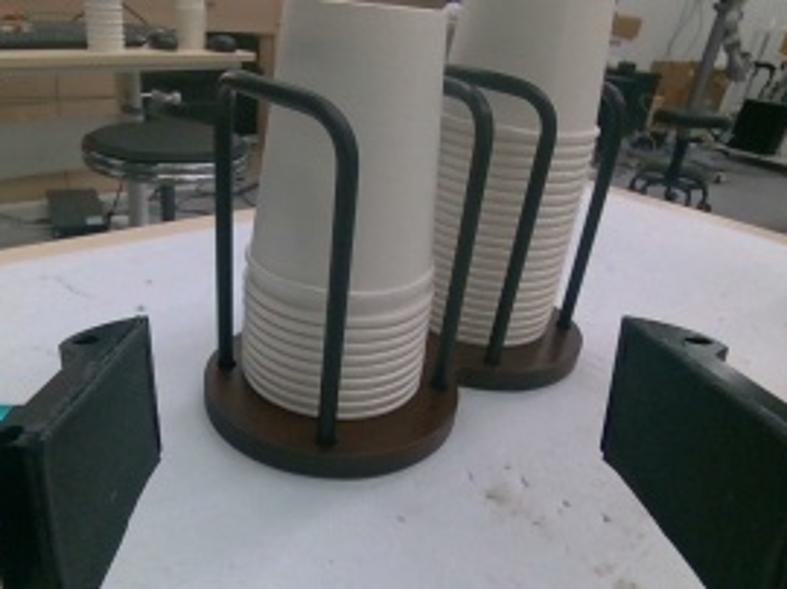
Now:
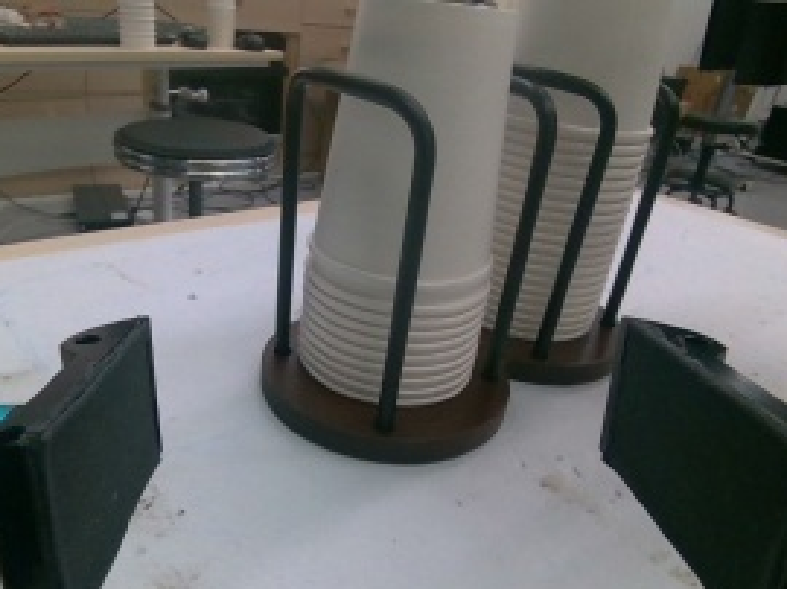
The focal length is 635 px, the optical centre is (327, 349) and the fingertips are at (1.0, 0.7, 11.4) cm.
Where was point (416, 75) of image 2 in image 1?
[340, 80]
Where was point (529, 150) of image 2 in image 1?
[467, 152]
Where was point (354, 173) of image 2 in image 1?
[285, 182]
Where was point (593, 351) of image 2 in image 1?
[547, 355]
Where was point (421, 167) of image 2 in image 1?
[343, 175]
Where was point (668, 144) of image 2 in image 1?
[623, 142]
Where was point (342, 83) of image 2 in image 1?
[260, 89]
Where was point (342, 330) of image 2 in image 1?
[279, 343]
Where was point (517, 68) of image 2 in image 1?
[451, 70]
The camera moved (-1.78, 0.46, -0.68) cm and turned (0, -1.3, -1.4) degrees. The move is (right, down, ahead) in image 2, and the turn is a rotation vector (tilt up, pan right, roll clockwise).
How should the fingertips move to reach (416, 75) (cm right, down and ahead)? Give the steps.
Match in image 1: (340, 80)
Lens distortion: small
Without the rotation = (340, 80) rotated by (0, 1.3, 1.4) degrees = (361, 80)
Disparity in x = 361 - 416 = -55 px
Pixels from centre = 361 - 327 = 34 px
Depth = (focal length · move right - pixels from centre · move ahead) / disparity = (635 · (-1.78) - 34 · (-0.68)) / (-55) = (-1130.3 - (-23.12)) / (-55) = -1107.18 / (-55) = 20.1 cm
Right of the camera = (x - centre x) · depth / focal length = (416 - 327) · 20.1 / 635 = 2.8 cm
Down from the camera = (y - centre y) · depth / focal length = (75 - 349) · 20.1 / 635 = -8.7 cm
Offset = (right, down, depth) - fingertips = (2.8, -8.7, 20.1) - (1.0, 0.7, 11.4) = (1.8, -9.4, 8.7) cm
Between the fingers? no
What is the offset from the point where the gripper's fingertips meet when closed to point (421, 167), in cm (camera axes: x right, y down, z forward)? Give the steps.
Match in image 1: (343, 175)
Lens distortion: small
Without the rotation = (343, 175) rotated by (0, 1.3, 1.4) degrees = (362, 175)
Disparity in x = 362 - 421 = -59 px
Pixels from centre = 362 - 327 = 35 px
Depth = (focal length · move right - pixels from centre · move ahead) / disparity = (635 · (-1.78) - 35 · (-0.68)) / (-59) = (-1130.3 - (-23.8)) / (-59) = -1106.5 / (-59) = 18.8 cm
Right of the camera = (x - centre x) · depth / focal length = (421 - 327) · 18.8 / 635 = 2.8 cm
Down from the camera = (y - centre y) · depth / focal length = (167 - 349) · 18.8 / 635 = -5.4 cm
Offset = (right, down, depth) - fingertips = (2.8, -5.4, 18.8) - (1.0, 0.7, 11.4) = (1.8, -6.1, 7.4) cm
Between the fingers? no
